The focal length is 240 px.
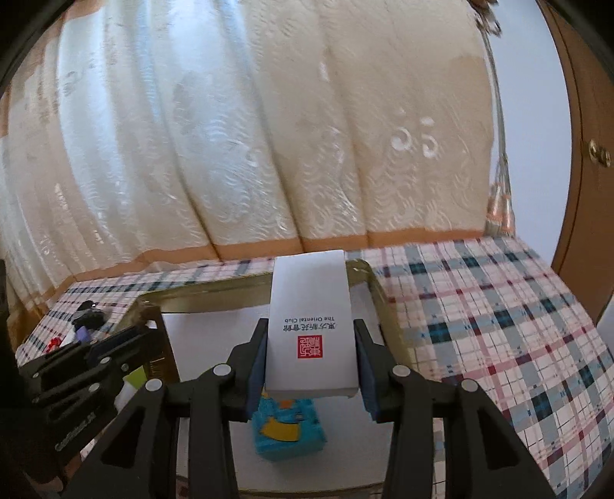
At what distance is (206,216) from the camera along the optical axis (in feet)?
1.120

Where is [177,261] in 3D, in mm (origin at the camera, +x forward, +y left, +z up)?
(400, 252, 7)

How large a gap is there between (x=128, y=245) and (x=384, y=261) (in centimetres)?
48.9

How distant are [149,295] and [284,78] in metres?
0.319

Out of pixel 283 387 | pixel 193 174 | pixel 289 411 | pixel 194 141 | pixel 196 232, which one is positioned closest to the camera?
pixel 283 387

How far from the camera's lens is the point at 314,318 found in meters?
0.107

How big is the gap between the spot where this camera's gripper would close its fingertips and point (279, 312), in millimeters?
27

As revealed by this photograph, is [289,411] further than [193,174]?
No

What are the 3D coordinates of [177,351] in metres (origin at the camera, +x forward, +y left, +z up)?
(0.220, 0.147, -0.097)

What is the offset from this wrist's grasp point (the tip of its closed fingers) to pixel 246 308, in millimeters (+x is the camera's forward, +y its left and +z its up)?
(133, 74, -14)

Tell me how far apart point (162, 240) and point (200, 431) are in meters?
0.421

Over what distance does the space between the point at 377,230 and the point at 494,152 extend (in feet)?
0.839

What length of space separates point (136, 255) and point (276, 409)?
0.457 m

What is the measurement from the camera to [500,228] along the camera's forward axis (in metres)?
0.309

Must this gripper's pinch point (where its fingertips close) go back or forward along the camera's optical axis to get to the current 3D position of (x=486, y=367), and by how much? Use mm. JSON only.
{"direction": "forward", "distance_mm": 21}

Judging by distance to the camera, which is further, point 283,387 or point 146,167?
point 146,167

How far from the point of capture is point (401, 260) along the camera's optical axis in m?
0.305

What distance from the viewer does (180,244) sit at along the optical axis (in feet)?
1.230

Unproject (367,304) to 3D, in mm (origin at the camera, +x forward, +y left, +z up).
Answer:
(231, -58, -41)

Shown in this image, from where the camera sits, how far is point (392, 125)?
229 mm

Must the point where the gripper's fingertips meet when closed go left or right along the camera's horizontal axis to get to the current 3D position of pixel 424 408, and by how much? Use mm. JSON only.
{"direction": "right", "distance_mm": 34}

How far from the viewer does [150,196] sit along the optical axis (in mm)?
316

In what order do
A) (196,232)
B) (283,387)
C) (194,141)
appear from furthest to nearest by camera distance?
(196,232) → (194,141) → (283,387)

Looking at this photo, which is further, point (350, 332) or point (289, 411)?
point (289, 411)

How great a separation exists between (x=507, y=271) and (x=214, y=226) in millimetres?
442

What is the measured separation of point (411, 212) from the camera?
301mm

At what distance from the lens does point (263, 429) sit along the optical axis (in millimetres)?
119
